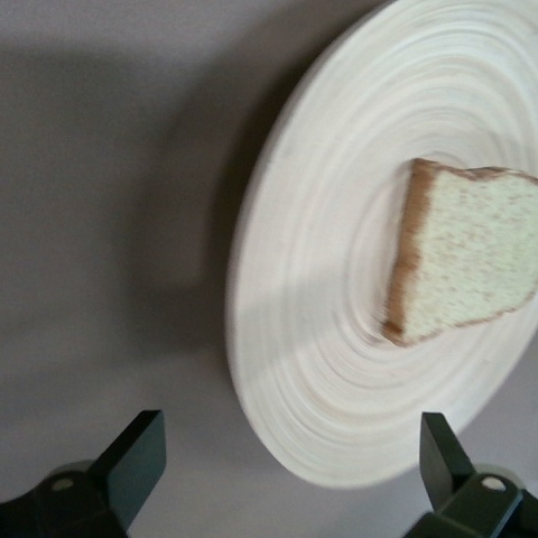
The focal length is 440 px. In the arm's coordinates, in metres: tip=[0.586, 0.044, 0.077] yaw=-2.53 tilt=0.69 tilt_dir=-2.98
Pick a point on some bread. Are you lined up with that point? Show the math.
Bread: at (479, 252)
Where the gripper would land if lowered vertically: (240, 385)
Gap right in the image ≈ 0.185 m
Gap up in the image ≈ 0.022 m
Image right, in the arm's axes = (cos(yaw), sin(yaw)) = (cos(-2.53), sin(-2.53)) = (-0.819, -0.574)
Image up, in the arm's axes = (-sin(yaw), cos(yaw)) = (0.574, -0.819)
Move = gap right · image right + gap up · image up = 0.185 · (-0.819, -0.574) + 0.022 · (0.574, -0.819) = (-0.139, -0.124) m
New position = tip + move = (0.586, 0.044) + (-0.139, -0.124) = (0.447, -0.080) m
Distance to move = √((-0.139)² + (-0.124)²) = 0.186 m
Lined up (within 0.02 m)? 0.186 ≥ 0.02, so no
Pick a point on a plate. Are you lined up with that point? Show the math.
Plate: at (327, 337)
Where the gripper would land if lowered vertically: (240, 385)
Gap right in the image ≈ 0.070 m
Gap up in the image ≈ -0.013 m (as if seen from straight overhead; perspective puts the point's pixel above the landing spot)
Image right, in the arm's axes = (cos(yaw), sin(yaw)) = (cos(-2.53), sin(-2.53)) = (-0.819, -0.574)
Image up, in the arm's axes = (-sin(yaw), cos(yaw)) = (0.574, -0.819)
Move = gap right · image right + gap up · image up = 0.070 · (-0.819, -0.574) + (-0.013) · (0.574, -0.819) = (-0.065, -0.030) m
New position = tip + move = (0.586, 0.044) + (-0.065, -0.030) = (0.521, 0.014) m
Distance to move = √((-0.065)² + (-0.030)²) = 0.072 m
Lined up (within 0.02 m)? 0.072 ≥ 0.02, so no
